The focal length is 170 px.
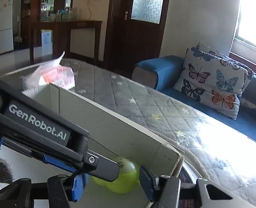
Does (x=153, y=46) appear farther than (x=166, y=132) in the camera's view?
Yes

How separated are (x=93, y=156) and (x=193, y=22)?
6.355ft

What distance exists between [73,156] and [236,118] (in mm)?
1443

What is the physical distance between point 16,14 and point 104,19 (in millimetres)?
3001

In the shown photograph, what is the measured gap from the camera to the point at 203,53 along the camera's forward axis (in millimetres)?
1410

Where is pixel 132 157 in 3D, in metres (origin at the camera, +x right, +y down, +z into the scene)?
(0.008, 0.085, 0.259)

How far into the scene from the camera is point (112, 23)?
2.265 m

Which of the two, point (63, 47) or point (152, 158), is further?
point (63, 47)

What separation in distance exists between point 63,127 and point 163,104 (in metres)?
0.397

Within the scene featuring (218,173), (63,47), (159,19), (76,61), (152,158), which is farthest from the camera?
(63,47)

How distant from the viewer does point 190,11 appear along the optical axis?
5.268 ft

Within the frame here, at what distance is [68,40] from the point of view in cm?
276.6

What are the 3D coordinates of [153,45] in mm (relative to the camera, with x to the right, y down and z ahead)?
(345, -790, 2202)

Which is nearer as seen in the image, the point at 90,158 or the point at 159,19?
the point at 90,158

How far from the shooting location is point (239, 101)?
1.263 m

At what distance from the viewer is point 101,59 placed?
2.560 meters

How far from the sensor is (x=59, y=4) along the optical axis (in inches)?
108.32

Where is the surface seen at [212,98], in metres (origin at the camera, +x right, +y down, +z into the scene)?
(0.700, -0.064, 1.306)

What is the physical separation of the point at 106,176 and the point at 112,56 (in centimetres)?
252.1

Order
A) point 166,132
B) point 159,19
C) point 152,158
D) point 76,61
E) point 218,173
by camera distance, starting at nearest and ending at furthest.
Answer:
point 152,158 → point 218,173 → point 166,132 → point 76,61 → point 159,19

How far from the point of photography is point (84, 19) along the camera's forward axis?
2.429 metres

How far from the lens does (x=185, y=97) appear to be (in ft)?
4.444

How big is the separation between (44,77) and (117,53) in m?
2.297
